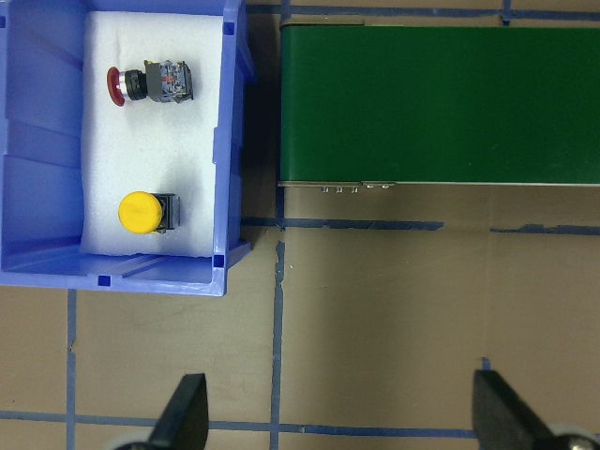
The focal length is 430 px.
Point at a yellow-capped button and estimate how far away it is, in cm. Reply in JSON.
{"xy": [141, 210], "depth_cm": 38.4}
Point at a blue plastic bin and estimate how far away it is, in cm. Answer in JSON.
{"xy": [42, 32], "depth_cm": 39.8}
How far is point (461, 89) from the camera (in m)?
0.412
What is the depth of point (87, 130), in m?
0.460
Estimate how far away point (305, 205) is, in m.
0.491
